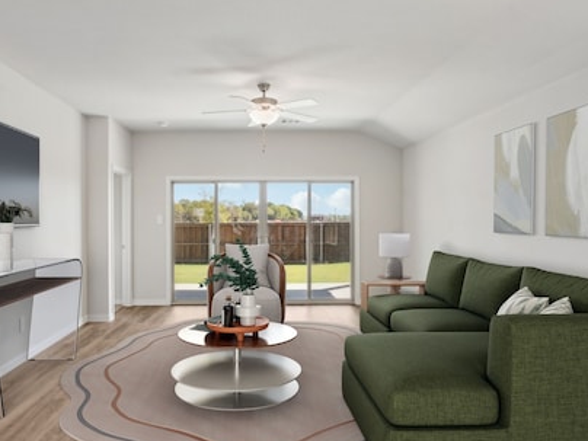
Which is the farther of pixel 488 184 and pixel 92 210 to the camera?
pixel 92 210

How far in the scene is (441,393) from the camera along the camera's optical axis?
2465mm

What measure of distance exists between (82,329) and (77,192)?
61.6 inches

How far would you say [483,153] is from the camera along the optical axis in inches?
203

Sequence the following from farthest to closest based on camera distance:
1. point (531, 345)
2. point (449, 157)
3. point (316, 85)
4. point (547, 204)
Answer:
1. point (449, 157)
2. point (316, 85)
3. point (547, 204)
4. point (531, 345)

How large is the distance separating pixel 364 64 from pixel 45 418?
353 centimetres

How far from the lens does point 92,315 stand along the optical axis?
242 inches

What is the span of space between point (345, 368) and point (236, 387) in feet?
2.44

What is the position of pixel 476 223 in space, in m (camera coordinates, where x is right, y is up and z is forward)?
(1.83, -0.03, 5.29)

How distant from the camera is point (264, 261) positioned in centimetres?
625

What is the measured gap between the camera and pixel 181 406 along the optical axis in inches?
134

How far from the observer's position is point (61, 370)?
4.17 m

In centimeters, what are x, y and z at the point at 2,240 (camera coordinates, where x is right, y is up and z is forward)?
(-207, -15, 355)

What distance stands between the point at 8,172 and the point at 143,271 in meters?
3.45

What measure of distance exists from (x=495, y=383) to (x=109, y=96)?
4475 mm

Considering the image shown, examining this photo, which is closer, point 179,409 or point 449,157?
point 179,409

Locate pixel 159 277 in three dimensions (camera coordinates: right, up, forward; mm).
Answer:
(-1939, -817, 7297)

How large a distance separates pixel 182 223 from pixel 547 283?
5123mm

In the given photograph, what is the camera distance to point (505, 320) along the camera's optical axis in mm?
2524

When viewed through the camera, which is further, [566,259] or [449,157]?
[449,157]

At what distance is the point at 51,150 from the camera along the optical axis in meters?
5.13

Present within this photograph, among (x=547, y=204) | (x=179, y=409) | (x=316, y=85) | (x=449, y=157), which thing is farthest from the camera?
(x=449, y=157)

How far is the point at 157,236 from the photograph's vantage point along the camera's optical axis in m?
7.28
